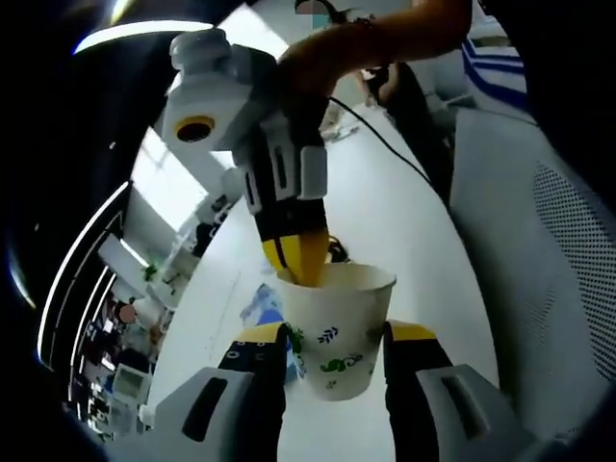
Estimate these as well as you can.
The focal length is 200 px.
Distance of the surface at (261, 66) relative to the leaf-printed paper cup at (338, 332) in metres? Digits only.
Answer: 0.154
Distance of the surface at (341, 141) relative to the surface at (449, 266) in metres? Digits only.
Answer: 0.828
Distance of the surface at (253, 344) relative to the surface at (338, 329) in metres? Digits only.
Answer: 0.041
